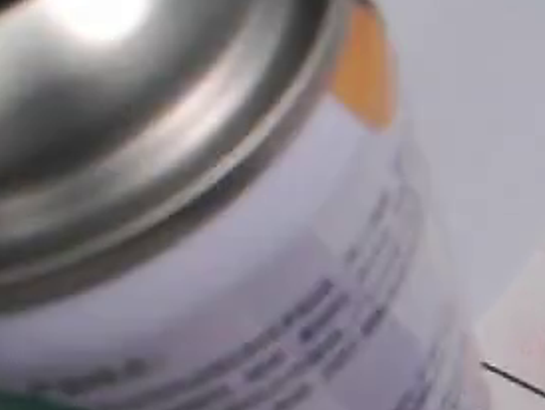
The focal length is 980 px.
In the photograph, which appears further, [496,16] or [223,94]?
[496,16]

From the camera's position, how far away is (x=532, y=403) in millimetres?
201

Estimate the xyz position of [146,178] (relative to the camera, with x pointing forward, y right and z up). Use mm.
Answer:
(74, -10, 2)

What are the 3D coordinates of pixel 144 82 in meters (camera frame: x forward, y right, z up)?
(0.075, -0.010, 0.009)

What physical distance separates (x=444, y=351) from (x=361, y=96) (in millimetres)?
38

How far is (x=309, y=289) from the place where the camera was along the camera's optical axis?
0.276 ft

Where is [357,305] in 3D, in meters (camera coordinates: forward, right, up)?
(0.090, 0.008, -0.009)

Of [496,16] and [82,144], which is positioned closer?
[82,144]

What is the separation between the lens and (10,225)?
0.074 metres

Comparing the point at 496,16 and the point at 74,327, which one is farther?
the point at 496,16

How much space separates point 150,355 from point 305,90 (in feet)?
0.081

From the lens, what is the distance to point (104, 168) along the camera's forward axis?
7.4 centimetres

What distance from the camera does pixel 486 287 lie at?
0.221 metres

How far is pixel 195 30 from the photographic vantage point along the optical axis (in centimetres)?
7.7

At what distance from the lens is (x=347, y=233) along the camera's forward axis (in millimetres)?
85

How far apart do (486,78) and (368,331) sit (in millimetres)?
182

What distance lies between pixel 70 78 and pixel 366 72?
0.086 ft

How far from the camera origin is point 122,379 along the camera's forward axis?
8.0cm

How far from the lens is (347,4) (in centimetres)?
8.4

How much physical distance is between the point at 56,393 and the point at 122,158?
0.071 feet
